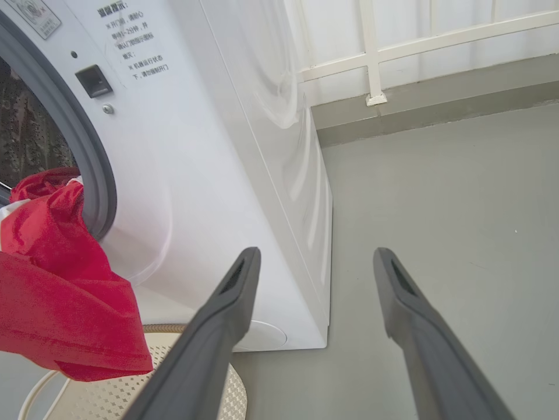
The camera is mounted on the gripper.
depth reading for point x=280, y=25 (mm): 463
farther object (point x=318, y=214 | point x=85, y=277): point x=318, y=214
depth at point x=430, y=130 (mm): 902
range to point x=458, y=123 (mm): 880
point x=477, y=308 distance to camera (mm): 422
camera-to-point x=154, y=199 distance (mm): 302
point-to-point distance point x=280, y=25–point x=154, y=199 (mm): 342
